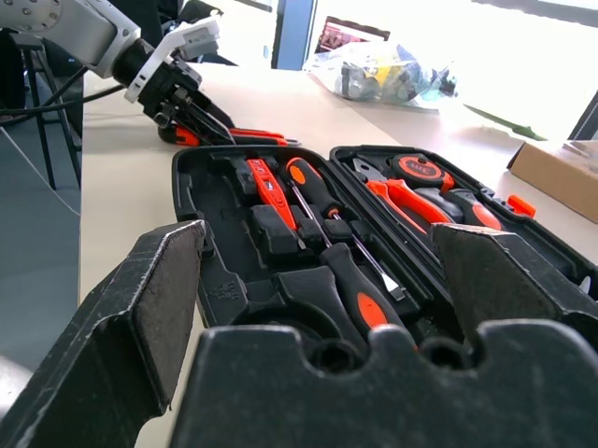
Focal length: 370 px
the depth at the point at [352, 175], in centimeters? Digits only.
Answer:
33.8
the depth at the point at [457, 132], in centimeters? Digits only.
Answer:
63.7
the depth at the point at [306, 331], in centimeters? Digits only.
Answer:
19.7
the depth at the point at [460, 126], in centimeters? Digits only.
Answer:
66.8
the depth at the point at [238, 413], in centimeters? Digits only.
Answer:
4.3
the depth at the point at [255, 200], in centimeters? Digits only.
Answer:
30.0
